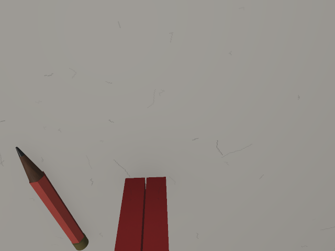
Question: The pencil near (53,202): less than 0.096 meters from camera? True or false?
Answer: False.

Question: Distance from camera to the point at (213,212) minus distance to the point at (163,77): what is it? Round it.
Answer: 0.05 meters.

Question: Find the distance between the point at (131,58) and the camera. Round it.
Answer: 0.11 meters.

